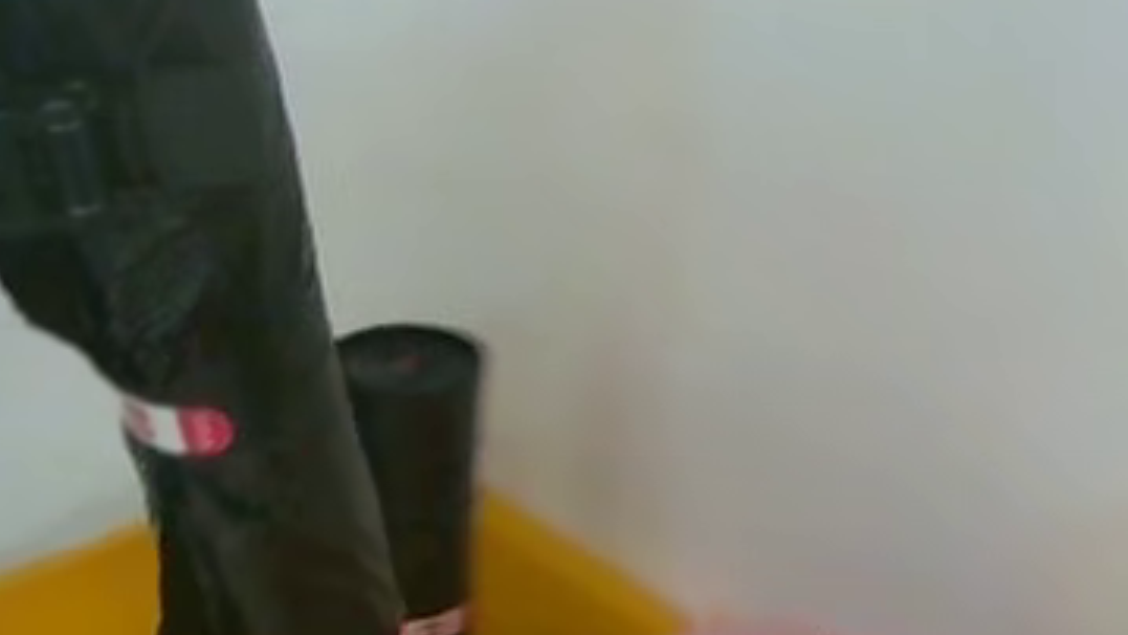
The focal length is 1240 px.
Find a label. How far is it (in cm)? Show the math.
Position in the image: (168, 429)
Endpoints: (123, 422), (232, 437)
Apparent size = sqrt((232 - 123)^2 + (437 - 422)^2) = 110 px
True size ≈ 2.1 cm
Depth = focal length * true size / apparent size = 1240 * 2.1 / 110 = 23.7 cm
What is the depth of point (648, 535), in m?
0.44
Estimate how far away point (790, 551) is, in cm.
39.9
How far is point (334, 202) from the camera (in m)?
0.49
